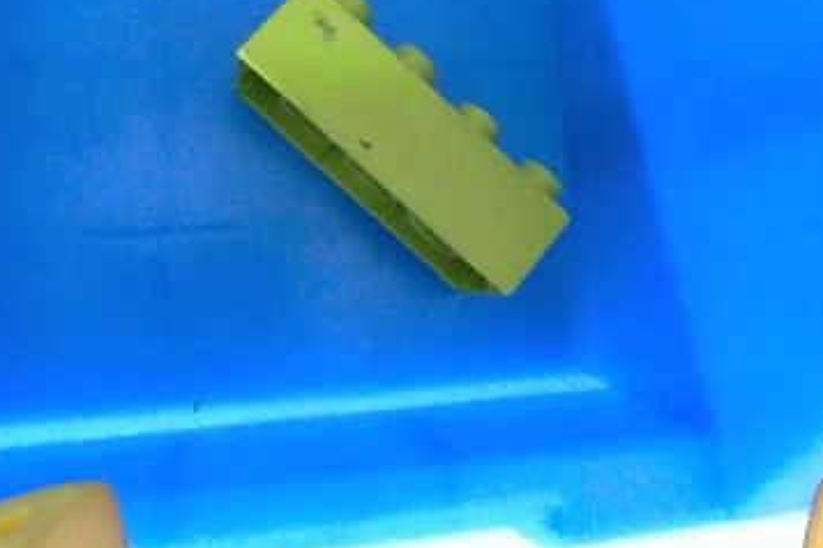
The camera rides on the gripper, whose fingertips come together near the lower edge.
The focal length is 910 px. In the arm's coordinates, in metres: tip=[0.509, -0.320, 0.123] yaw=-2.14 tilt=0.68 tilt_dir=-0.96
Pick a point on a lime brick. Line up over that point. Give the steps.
Lime brick: at (404, 141)
Where the gripper would land: (381, 479)
Error right in the image ≈ 0.007 m
Error up in the image ≈ 0.054 m
Image right, in the arm's axes = (cos(yaw), sin(yaw)) = (cos(-2.14), sin(-2.14)) = (-0.539, -0.842)
Image up, in the arm's axes = (-sin(yaw), cos(yaw)) = (0.842, -0.539)
Move = error right * image right + error up * image up = 0.007 * (-0.539, -0.842) + 0.054 * (0.842, -0.539) = (0.042, -0.035) m
Goal = tip + move = (0.509, -0.320) + (0.042, -0.035) = (0.551, -0.355) m
Distance to move = sqrt(0.042^2 + (-0.035)^2) = 0.055 m
Lined up before moving (within 0.02 m)? 0.055 >= 0.02, so no
